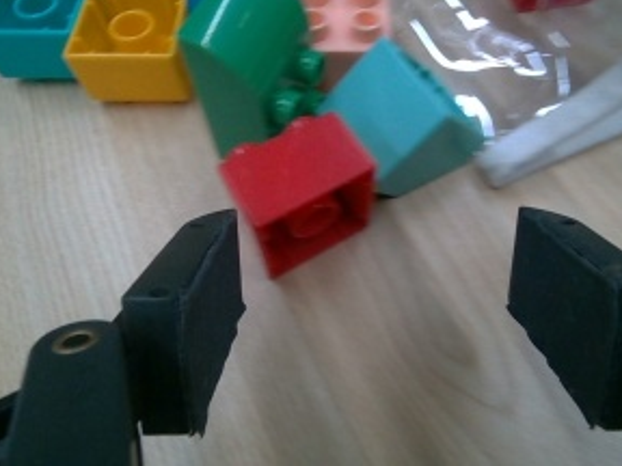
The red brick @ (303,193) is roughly 1.2 inches across.
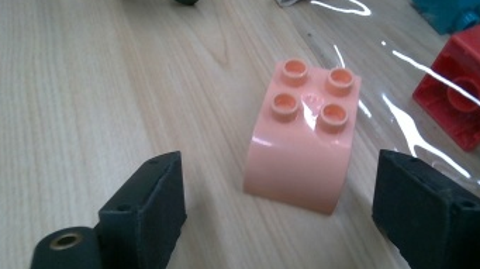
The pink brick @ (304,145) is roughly 1.2 inches across.
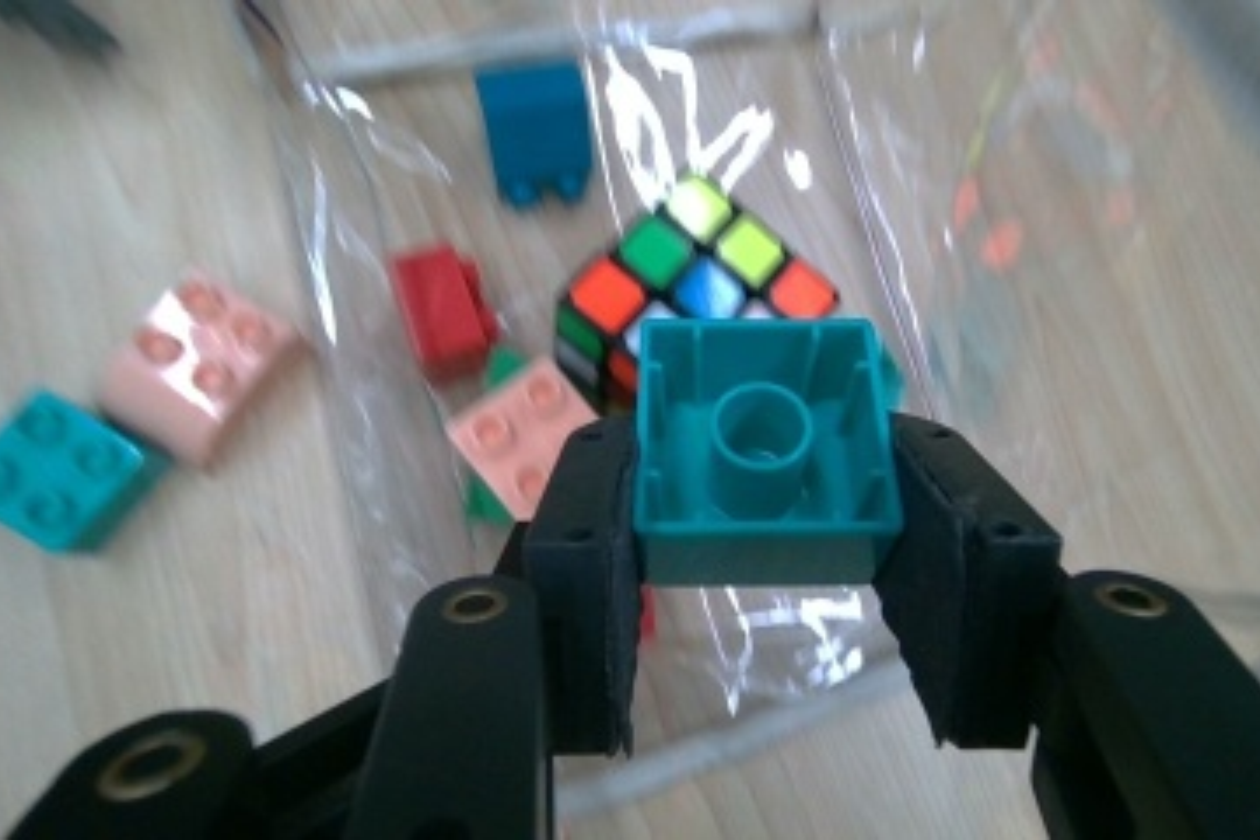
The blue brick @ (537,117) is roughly 1.3 inches across.
